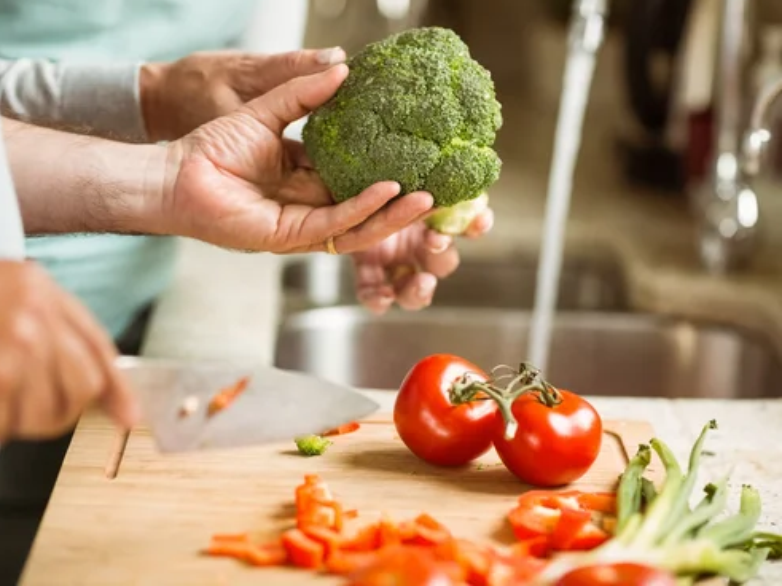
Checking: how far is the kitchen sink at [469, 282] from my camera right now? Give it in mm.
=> 2387 millimeters
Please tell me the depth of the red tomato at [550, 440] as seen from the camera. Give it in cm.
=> 142.9 centimeters
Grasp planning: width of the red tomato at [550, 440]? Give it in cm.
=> 6.8 centimeters
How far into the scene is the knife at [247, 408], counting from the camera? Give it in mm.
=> 1329 millimeters
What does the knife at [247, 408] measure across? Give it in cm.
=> 5.3 centimeters
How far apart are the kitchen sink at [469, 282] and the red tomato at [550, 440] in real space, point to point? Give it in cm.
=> 96.4 centimeters
